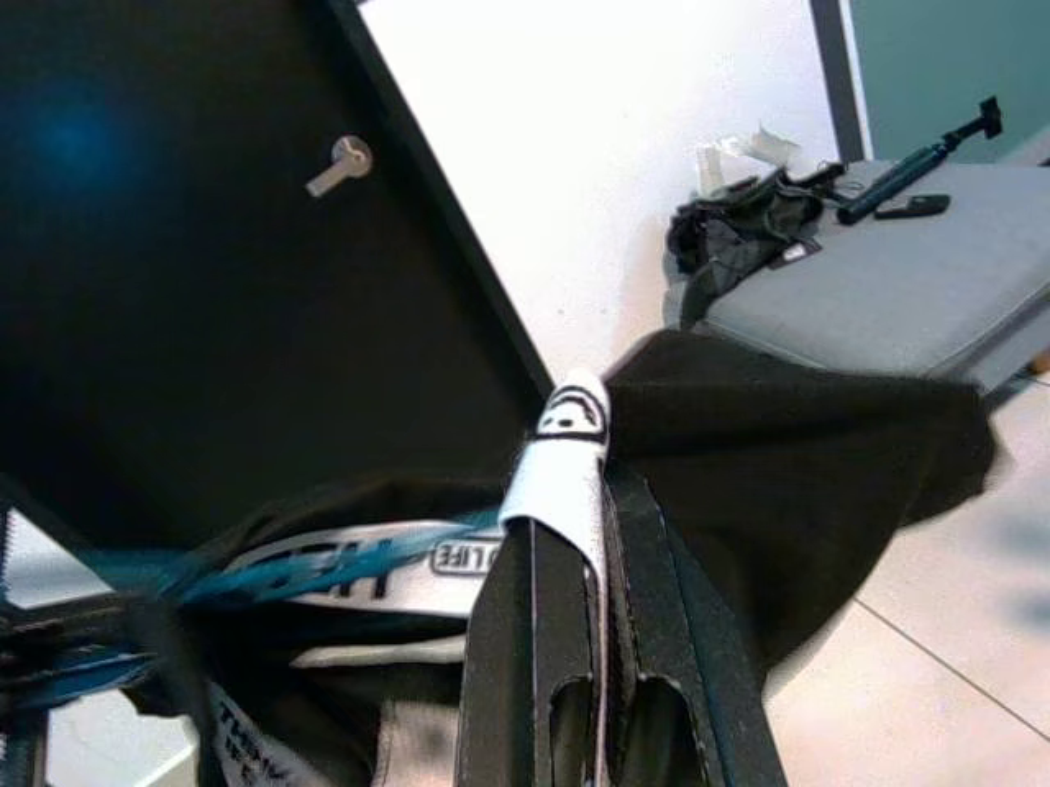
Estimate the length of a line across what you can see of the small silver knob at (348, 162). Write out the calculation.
Physical size ≈ 9.6 cm
Opposite edges: (329, 190), (363, 142)
Size in the image = √((363 − 329)² + (190 − 142)²) = 59 px
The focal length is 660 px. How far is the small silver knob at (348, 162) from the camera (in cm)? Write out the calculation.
Depth = focal length × physical size ÷ size in the image = 660 × 9.6 ÷ 59 = 107.4 cm
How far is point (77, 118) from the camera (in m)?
0.915
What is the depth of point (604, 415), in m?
0.111
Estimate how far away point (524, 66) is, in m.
1.036
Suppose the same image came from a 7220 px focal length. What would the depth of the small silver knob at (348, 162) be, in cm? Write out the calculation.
Depth = focal length × physical size ÷ size in the image = 7220 × 9.6 ÷ 59 = 1174.8 cm
